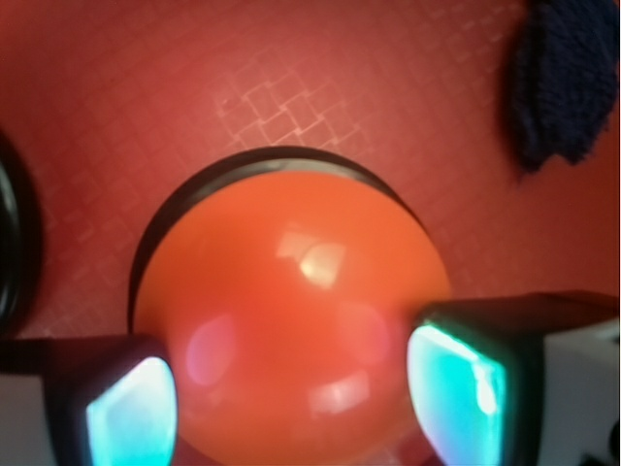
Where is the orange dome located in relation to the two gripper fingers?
Between the two gripper fingers

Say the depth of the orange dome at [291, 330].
Around 2.7 inches.

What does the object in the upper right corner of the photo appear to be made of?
It appears to be made of a fuzzy, textile-like material.

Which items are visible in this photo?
The photo shows a glossy orange dome with a dark rim, a dark fuzzy object, part of a dark rounded object at the left edge, and two gripper fingers with glowing teal tips, all over a red surface.

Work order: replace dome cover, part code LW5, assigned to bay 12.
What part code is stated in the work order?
LW5

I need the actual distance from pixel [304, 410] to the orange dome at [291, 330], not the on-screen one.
Around 0.8 inches.

